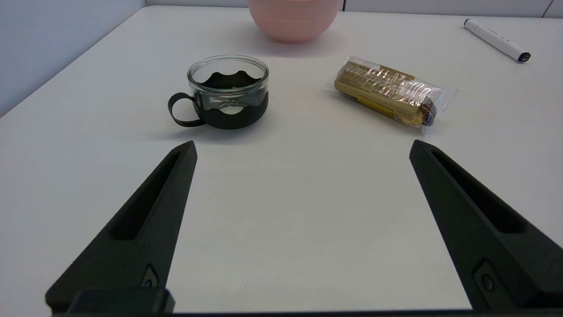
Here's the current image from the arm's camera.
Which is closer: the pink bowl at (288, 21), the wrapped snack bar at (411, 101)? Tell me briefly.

It's the wrapped snack bar.

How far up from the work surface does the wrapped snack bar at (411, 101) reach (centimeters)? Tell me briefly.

It stands 4 centimetres high.

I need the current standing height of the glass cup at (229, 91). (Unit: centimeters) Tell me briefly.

Its top is 5 centimetres up.

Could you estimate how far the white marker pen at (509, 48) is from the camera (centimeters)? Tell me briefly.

Somewhere near 43 centimetres.

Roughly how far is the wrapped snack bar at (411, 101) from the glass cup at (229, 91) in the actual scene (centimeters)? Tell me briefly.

18 centimetres or so.

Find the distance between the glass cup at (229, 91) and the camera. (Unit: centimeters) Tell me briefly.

25 centimetres or so.

